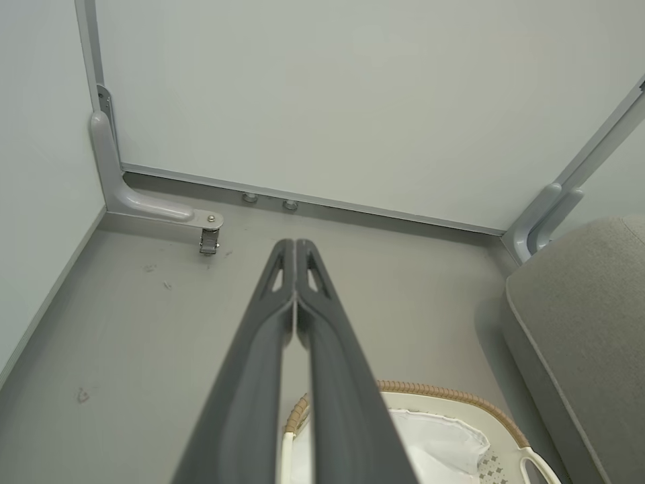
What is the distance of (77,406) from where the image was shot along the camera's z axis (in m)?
0.404

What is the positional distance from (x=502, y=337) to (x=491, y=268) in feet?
0.694

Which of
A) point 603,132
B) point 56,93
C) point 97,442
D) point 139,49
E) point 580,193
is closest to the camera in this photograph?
point 56,93

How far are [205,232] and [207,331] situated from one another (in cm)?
18.6

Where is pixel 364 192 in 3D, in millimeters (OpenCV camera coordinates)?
(94, -111, 744)

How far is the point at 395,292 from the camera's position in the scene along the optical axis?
28.38 inches

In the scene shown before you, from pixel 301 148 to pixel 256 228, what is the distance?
0.678ft

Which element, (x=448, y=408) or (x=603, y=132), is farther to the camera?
(x=603, y=132)

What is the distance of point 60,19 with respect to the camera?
32.1 cm

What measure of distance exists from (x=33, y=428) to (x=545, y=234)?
42.38 inches

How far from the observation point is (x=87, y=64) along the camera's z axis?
1.304ft

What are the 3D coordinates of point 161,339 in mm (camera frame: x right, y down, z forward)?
(-257, 157, 502)

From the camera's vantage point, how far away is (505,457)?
1.361 feet

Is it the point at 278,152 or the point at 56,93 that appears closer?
the point at 56,93

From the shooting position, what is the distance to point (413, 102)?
23.88 inches

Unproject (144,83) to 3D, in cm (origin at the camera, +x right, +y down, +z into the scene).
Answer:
(-30.9, -27.7, 52.5)

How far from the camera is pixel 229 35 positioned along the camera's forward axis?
491 millimetres

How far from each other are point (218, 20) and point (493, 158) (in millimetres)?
592

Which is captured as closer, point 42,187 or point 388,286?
point 42,187

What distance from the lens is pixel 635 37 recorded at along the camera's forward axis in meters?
0.562

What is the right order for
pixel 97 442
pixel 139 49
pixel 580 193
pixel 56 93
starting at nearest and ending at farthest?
pixel 56 93, pixel 97 442, pixel 139 49, pixel 580 193

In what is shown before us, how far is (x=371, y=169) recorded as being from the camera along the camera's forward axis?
27.66 inches

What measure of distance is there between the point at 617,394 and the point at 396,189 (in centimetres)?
48.6
